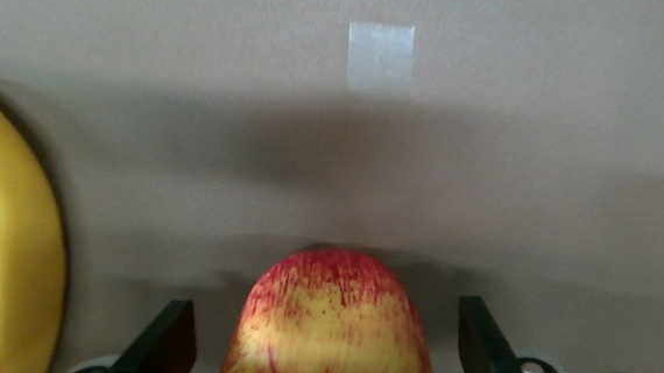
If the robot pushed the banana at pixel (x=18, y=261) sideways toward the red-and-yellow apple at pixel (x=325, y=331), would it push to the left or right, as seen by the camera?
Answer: right
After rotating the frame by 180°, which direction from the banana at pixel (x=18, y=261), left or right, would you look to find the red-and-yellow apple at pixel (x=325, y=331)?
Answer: left
